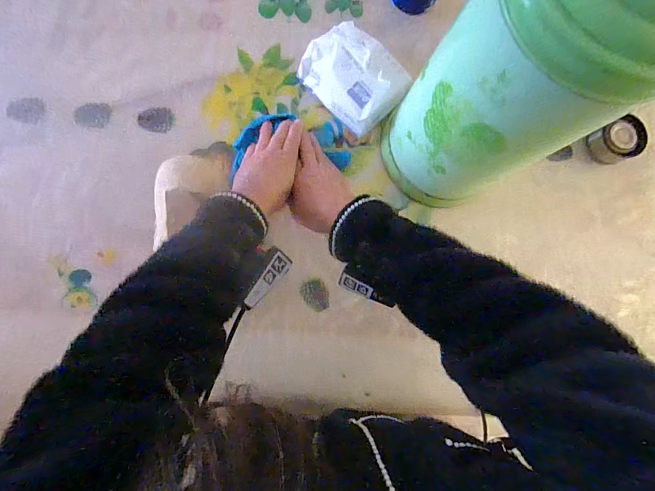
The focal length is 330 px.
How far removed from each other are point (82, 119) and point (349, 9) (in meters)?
0.416

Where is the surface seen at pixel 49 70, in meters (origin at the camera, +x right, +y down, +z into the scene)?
(-0.377, -0.237, 0.449)

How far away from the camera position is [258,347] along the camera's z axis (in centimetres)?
43.2

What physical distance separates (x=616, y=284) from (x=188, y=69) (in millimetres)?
715

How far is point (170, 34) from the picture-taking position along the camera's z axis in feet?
1.555

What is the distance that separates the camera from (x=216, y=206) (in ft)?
1.023

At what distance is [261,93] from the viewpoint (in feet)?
1.562

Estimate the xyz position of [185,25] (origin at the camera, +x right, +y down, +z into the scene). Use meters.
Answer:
(-0.205, -0.318, 0.478)

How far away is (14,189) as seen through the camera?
0.429 m

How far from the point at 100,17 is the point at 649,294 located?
2.966ft

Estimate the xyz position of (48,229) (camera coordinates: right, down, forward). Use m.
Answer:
(-0.361, -0.021, 0.429)

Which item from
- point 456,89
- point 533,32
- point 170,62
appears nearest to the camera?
point 533,32

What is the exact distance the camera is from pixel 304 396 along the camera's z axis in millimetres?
432

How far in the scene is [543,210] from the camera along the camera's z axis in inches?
19.98

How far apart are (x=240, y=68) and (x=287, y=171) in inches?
7.85

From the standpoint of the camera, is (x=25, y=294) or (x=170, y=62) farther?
(x=170, y=62)

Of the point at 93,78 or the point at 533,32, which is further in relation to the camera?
the point at 93,78

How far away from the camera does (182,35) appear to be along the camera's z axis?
476 mm

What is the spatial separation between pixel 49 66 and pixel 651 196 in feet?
2.977

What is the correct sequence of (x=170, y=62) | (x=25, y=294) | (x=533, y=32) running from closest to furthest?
(x=533, y=32)
(x=25, y=294)
(x=170, y=62)

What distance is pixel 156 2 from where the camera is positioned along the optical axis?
0.474 m

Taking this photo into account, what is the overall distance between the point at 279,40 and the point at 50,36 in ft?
1.010

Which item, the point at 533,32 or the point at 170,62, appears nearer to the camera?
the point at 533,32
